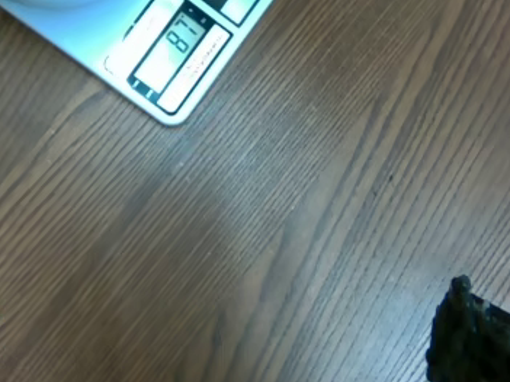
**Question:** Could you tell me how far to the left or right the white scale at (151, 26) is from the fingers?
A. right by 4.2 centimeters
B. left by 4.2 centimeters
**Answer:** B.

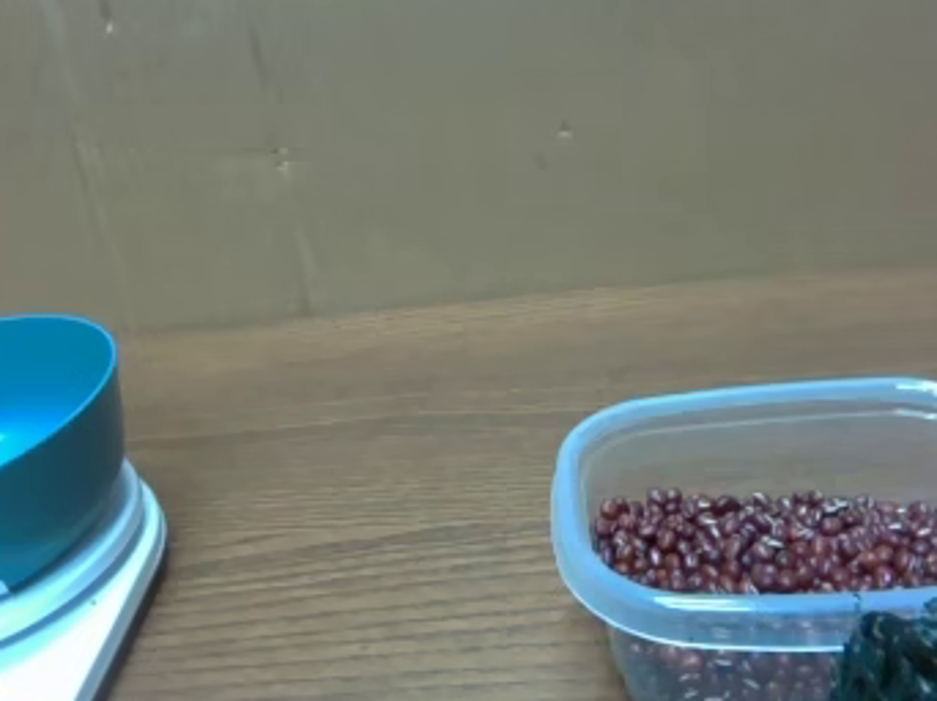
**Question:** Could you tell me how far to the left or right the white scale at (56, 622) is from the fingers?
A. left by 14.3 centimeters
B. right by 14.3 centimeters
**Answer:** A.

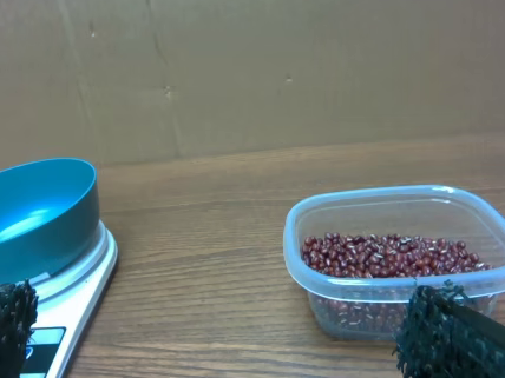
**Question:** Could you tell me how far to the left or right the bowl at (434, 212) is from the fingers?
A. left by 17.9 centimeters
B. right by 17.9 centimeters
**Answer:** B.

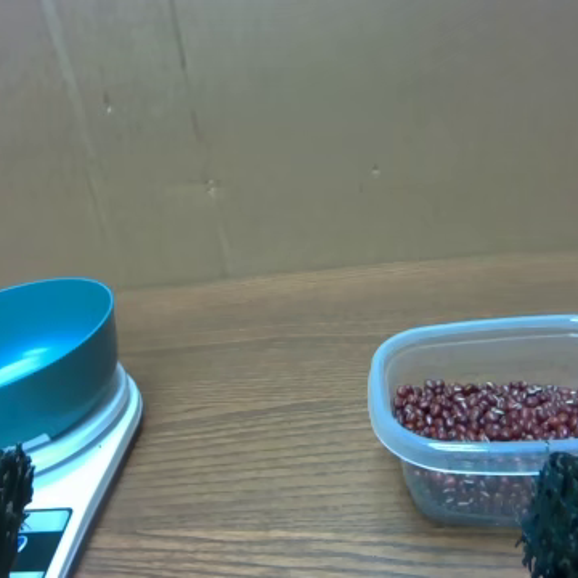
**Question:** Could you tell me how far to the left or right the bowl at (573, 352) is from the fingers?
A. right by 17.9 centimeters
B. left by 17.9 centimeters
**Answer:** A.

